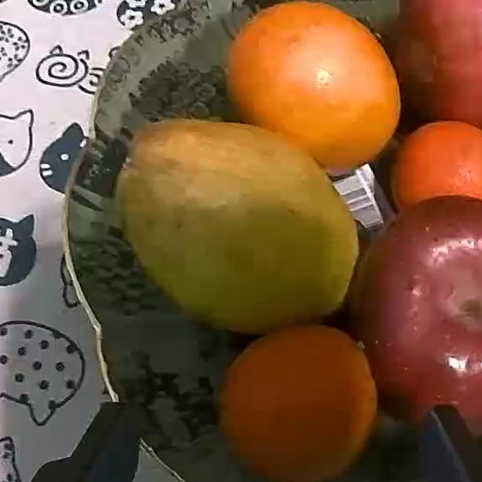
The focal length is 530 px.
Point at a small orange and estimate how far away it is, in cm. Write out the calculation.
Position in the image: (301, 390)
Edge pixels: (221, 428), (374, 384)
Size in pixels = sqrt((374 - 221)^2 + (428 - 384)^2) = 159 px
Actual size ≈ 4.2 cm
Depth = focal length * actual size / size in pixels = 530 * 4.2 / 159 = 14.0 cm
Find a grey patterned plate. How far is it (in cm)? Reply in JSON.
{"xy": [167, 363], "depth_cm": 15.9}
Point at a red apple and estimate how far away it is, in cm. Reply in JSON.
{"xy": [458, 296], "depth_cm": 13.6}
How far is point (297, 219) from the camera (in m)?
0.140
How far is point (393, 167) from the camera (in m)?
0.188
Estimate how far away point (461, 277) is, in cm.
13.7
